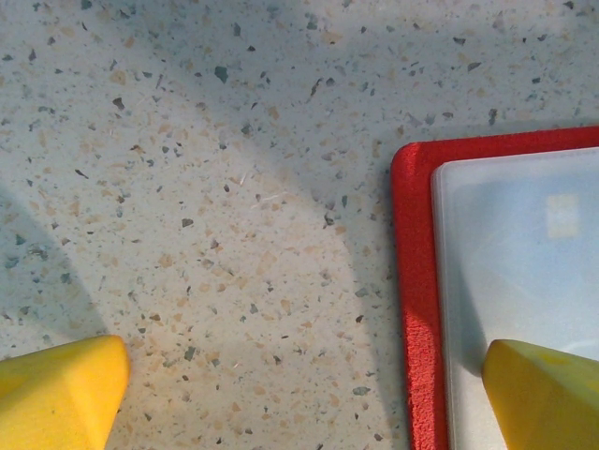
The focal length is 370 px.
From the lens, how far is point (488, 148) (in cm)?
9.2

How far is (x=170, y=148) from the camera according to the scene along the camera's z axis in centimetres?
9.5

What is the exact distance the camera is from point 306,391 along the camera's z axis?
0.324 ft

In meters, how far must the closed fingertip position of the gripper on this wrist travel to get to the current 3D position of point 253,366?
0.015

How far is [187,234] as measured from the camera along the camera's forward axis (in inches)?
3.79

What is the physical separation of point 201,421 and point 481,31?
0.424 ft

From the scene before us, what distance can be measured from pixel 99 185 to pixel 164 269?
0.091ft

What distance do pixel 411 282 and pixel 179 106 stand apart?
0.249 feet

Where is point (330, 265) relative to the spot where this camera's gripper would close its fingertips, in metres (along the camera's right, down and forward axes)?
(0.007, -0.023, 0.005)

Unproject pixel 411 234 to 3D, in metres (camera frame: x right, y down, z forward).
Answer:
(0.029, 0.003, 0.093)

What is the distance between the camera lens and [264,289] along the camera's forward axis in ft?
0.320

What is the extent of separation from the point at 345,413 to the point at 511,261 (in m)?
0.061

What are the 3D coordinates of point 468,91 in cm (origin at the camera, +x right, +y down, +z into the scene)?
(4.5, -3.6, 9.7)

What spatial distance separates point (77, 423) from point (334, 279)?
0.065 metres

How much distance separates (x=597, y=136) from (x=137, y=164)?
119 millimetres

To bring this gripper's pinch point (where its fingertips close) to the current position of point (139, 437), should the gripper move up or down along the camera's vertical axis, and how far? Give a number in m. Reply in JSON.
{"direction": "down", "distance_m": 0.024}

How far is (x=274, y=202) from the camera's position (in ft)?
0.317

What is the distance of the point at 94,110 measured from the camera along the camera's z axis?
0.310 feet

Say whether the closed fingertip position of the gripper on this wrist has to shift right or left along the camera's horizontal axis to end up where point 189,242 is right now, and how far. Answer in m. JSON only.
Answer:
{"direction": "left", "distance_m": 0.030}

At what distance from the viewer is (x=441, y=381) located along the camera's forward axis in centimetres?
9.7

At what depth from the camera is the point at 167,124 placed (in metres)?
0.095

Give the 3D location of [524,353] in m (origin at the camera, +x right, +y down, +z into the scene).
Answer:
(0.050, 0.029, 0.080)
